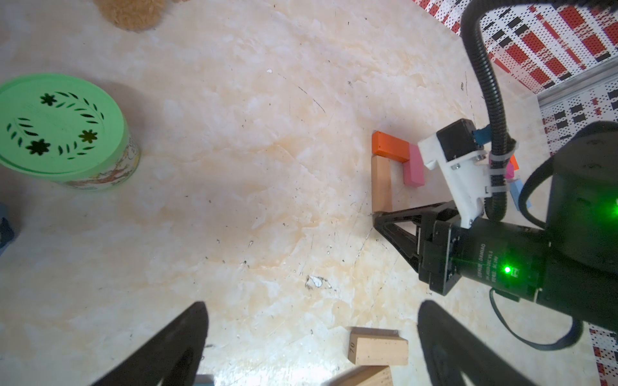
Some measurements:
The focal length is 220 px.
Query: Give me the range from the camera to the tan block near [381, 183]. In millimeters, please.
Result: 299 mm
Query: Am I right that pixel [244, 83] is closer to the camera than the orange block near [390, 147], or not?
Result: Yes
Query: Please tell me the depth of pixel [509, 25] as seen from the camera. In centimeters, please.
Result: 53 cm
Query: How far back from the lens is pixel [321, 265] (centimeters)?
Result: 25 cm
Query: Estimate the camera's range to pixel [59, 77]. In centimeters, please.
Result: 14 cm
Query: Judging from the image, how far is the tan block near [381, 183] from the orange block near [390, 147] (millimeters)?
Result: 58 mm
